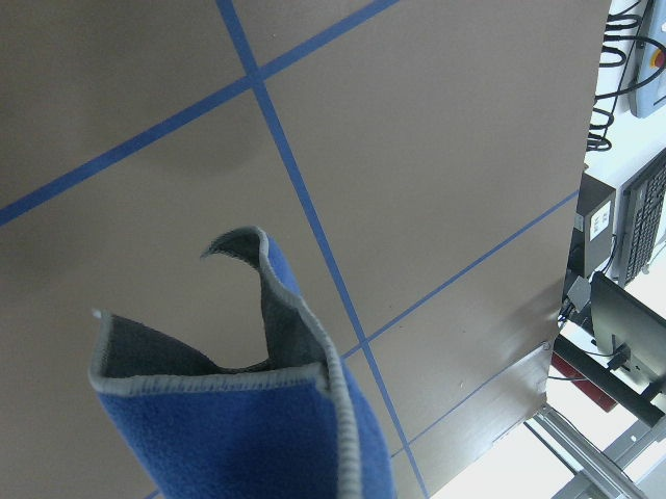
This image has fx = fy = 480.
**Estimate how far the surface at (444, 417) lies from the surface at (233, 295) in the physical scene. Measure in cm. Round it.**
Approx. 65 cm.

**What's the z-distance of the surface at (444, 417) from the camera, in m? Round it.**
Approx. 0.96 m.

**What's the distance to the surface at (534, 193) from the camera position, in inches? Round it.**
Approx. 26 in.

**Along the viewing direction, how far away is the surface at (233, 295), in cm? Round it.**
Approx. 47 cm.

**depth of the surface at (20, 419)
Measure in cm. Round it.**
Approx. 41 cm.

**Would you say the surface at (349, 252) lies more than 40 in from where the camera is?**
No.

